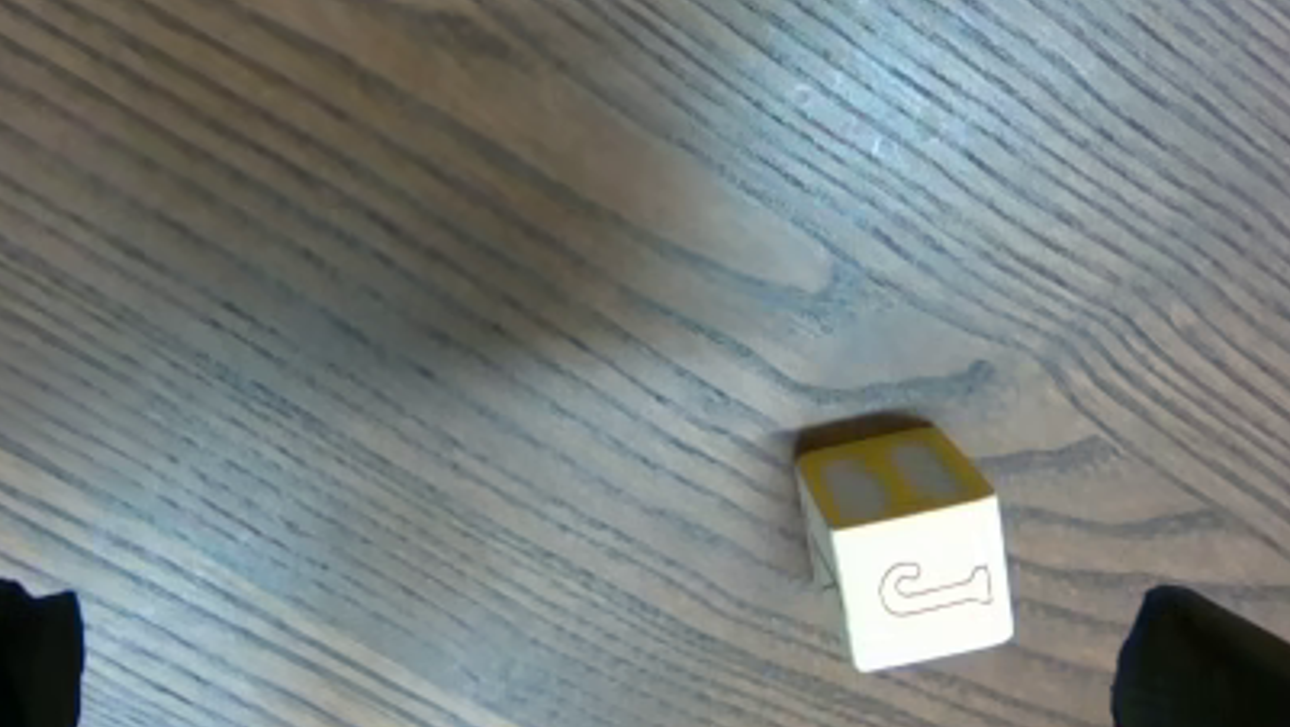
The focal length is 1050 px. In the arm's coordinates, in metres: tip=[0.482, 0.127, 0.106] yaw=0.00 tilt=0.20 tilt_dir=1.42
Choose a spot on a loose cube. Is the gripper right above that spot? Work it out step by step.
Loose cube: pixel (912, 554)
Going straight down, the gripper lands at: (540, 305)
Gap right in the picture: about 0.065 m
Gap up in the picture: about -0.036 m
Picture right, in the arm's axes = (cos(yaw), sin(yaw)) = (cos(0.00), sin(0.00)) = (1.000, 0.000)
Picture up, in the arm's axes = (-sin(yaw), cos(yaw)) = (0.000, 1.000)
Move = gap right * picture right + gap up * picture up = 0.065 * (1.000, 0.000) + (-0.036) * (0.000, 1.000) = (0.065, -0.036) m
Target = tip + move = (0.482, 0.127) + (0.065, -0.036) = (0.547, 0.091) m
Distance to move = sqrt(0.065^2 + (-0.036)^2) = 0.074 m
Lined up (within 0.02 m)? 0.074 >= 0.02, so no
